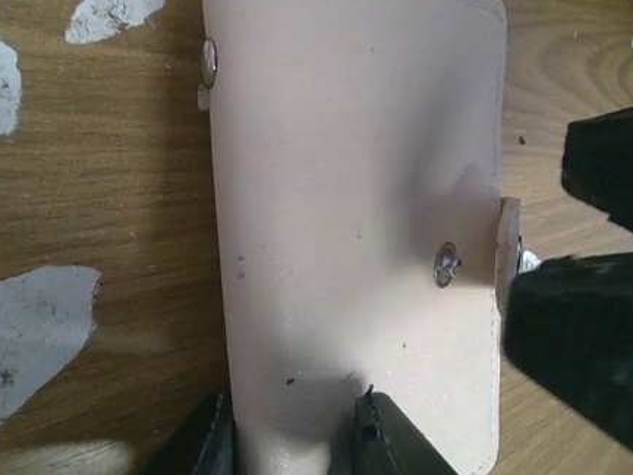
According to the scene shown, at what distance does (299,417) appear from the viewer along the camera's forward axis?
0.271ft

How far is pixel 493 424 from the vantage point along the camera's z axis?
134 millimetres

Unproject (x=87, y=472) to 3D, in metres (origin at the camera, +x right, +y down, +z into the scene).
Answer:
(-0.033, 0.034, 0.082)

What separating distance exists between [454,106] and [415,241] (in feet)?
0.09

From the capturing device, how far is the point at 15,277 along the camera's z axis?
0.07 m

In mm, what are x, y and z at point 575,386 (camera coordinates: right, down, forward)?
(34, 20, 77)

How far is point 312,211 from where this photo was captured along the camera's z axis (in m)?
0.08

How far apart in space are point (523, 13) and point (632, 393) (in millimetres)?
122

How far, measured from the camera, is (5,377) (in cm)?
7.2

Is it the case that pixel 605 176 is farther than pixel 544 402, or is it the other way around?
pixel 544 402

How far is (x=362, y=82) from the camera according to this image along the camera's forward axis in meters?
0.09

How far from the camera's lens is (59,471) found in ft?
0.26

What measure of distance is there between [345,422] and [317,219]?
0.106 ft

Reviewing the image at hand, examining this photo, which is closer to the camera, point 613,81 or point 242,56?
point 242,56

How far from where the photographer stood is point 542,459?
0.20 m

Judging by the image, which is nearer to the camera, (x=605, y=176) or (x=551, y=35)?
(x=605, y=176)

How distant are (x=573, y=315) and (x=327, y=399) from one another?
36 millimetres

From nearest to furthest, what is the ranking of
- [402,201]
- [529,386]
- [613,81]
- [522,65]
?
[402,201]
[522,65]
[529,386]
[613,81]

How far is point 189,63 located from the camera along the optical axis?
88 mm

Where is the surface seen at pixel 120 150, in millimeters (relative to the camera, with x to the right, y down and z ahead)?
(-28, -13, 81)

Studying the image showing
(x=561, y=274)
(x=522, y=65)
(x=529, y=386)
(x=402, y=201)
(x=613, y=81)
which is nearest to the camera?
(x=561, y=274)

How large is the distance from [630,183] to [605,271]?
0.05 m

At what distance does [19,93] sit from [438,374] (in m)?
0.09
